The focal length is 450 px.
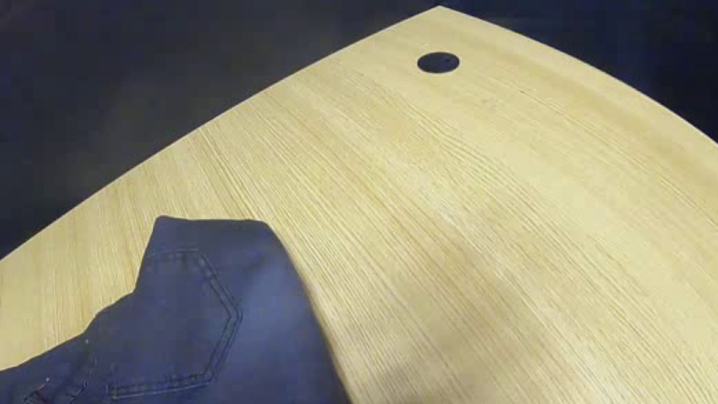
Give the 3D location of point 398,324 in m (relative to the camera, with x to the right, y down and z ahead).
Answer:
(0.033, 0.101, 0.319)

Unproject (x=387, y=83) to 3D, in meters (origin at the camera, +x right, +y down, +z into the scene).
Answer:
(0.043, -0.165, 0.533)

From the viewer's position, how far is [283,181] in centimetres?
46.4

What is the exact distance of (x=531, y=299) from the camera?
1.003 feet

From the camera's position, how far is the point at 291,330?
0.296 meters

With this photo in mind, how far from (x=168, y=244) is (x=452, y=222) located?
233 millimetres

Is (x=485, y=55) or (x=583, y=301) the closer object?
(x=583, y=301)

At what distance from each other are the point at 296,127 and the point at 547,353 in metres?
0.387

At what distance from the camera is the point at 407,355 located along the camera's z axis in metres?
0.300

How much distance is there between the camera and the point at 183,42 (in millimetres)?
471

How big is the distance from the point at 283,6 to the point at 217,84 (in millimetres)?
149

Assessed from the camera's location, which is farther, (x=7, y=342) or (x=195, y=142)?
(x=195, y=142)

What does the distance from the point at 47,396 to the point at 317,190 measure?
0.350m

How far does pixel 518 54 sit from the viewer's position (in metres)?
0.511

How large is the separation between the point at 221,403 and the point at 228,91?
0.453 m

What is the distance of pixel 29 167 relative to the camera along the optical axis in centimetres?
46.2

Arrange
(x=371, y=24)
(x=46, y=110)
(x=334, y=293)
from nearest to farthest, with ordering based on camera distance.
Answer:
(x=334, y=293)
(x=46, y=110)
(x=371, y=24)

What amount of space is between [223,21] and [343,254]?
349 millimetres

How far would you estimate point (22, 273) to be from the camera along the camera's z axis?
0.474 m

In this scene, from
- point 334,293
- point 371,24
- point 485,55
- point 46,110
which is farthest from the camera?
point 371,24

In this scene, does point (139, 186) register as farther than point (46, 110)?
Yes

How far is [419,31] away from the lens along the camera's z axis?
0.601 meters

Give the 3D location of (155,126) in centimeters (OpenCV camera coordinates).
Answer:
(-26.2, -12.1, 53.2)
